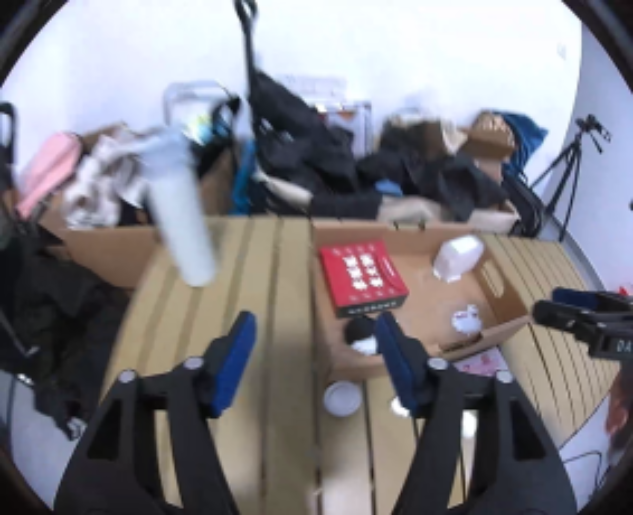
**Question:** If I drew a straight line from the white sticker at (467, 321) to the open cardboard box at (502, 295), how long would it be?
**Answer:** ~8.0 centimetres.

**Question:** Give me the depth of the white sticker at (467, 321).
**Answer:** ~31.7 centimetres.

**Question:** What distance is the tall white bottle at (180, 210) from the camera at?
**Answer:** ~25.2 centimetres.

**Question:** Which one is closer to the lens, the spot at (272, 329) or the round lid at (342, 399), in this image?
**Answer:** The round lid at (342, 399).

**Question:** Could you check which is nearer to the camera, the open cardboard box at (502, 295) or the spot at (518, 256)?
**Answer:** The open cardboard box at (502, 295).

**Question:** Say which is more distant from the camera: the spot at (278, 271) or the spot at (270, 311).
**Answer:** The spot at (278, 271).

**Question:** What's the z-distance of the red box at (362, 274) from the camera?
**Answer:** ~33.7 centimetres.

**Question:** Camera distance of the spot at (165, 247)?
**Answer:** ~39.2 centimetres.

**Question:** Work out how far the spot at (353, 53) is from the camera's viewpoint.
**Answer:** ~63.8 centimetres.

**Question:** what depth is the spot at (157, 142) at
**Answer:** ~19.4 centimetres.

